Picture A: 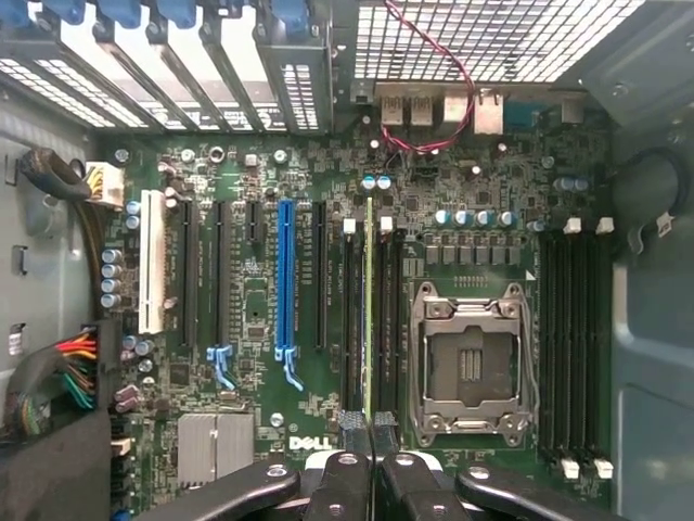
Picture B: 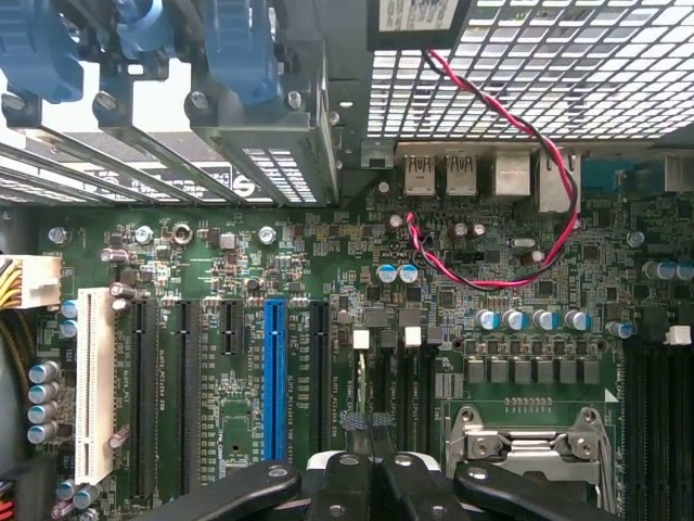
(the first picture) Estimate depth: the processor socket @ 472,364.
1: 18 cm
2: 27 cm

2

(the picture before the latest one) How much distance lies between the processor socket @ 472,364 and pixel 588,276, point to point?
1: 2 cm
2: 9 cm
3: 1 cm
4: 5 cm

2

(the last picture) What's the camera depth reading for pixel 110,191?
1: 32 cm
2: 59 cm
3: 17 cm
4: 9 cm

3

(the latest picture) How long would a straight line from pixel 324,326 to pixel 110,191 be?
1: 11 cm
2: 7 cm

1

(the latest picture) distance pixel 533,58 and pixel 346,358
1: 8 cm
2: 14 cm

2

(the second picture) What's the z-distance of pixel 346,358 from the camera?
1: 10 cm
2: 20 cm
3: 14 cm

2

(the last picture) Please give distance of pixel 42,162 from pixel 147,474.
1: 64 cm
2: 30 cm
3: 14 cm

3

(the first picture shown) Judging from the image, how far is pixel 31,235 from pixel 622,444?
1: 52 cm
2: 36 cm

2

